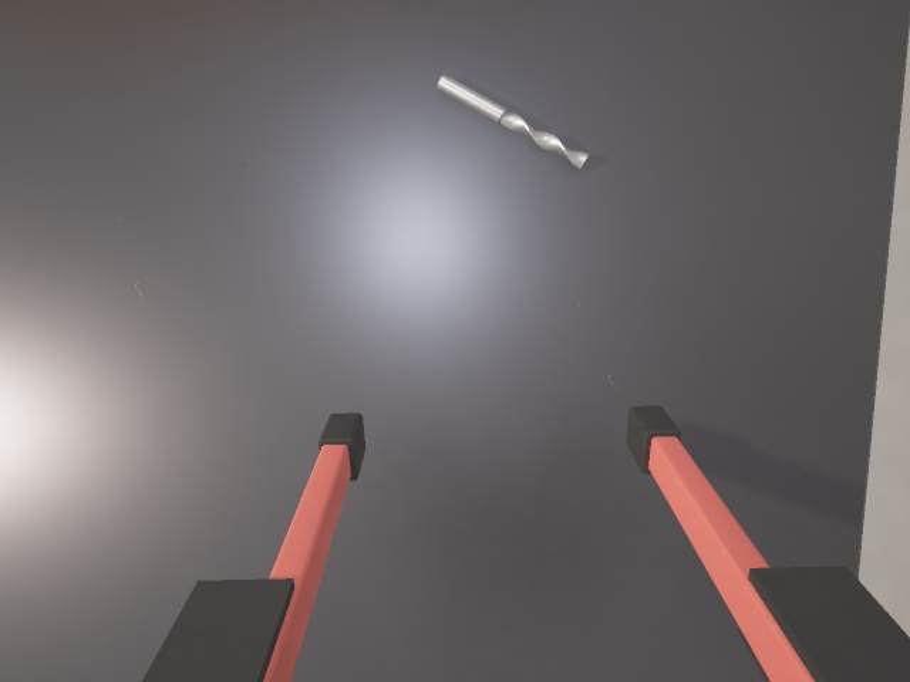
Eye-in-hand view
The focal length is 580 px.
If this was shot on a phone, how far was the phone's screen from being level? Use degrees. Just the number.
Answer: 10
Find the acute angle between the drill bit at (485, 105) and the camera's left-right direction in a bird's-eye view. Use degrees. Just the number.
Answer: 33
